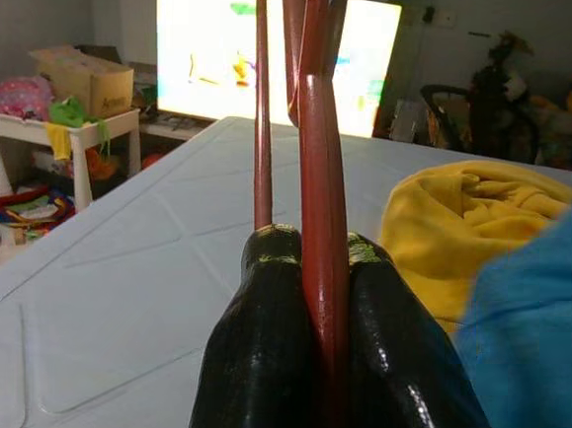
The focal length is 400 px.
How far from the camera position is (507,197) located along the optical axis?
0.310m

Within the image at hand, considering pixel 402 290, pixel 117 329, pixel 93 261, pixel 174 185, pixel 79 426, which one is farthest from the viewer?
pixel 174 185

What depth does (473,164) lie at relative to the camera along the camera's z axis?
0.343m

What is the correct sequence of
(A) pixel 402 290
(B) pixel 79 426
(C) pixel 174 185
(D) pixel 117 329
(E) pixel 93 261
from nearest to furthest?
1. (A) pixel 402 290
2. (B) pixel 79 426
3. (D) pixel 117 329
4. (E) pixel 93 261
5. (C) pixel 174 185

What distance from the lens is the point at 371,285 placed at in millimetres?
66

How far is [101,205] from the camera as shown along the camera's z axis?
0.360 m

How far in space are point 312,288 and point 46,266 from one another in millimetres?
262

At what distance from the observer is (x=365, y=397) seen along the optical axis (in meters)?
0.057

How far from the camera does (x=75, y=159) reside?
160.9 cm

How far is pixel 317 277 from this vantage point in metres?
0.068

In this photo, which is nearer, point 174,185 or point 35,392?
point 35,392

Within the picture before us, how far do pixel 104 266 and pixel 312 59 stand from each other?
0.243m

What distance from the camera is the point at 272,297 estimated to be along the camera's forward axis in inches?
2.51

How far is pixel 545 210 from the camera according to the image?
28.5 cm

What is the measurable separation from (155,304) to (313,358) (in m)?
0.212

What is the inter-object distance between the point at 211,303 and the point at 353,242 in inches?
7.74

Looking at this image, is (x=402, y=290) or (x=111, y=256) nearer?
(x=402, y=290)

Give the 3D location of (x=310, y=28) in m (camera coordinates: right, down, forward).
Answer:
(0.005, -0.040, 0.086)

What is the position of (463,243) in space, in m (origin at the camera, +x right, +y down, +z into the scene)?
(0.115, 0.019, 0.257)

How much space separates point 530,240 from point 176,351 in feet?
0.727

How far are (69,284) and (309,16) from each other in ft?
0.787

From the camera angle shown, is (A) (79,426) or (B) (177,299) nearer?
(A) (79,426)

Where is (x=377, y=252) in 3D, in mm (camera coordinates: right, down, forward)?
(18, 8, 78)
